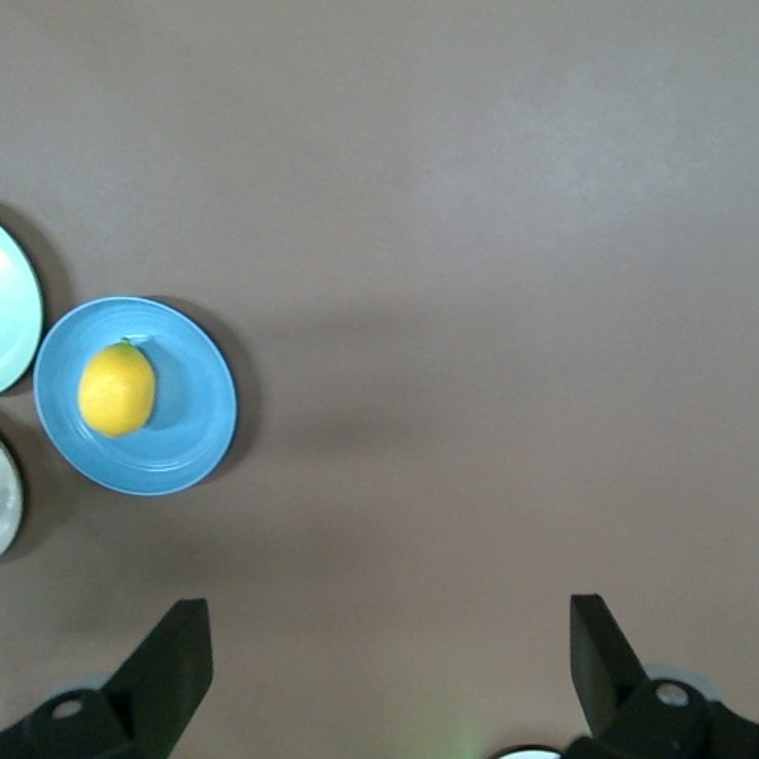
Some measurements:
> For a close-range photo scan at the same distance, which of the lemon or the blue plate at x=173, y=451 would take fewer shots to cover completely?
A) the lemon
B) the blue plate
A
> If the robot turned its wrist camera as little as possible so that the blue plate at x=173, y=451 just slipped out of view, would it turn right or left?
A) left
B) right
B
> Suppose you set the blue plate at x=173, y=451 and the lemon one over the other. Which one could be fully concealed beneath the other, the lemon or the blue plate at x=173, y=451?
A) the blue plate
B) the lemon
B
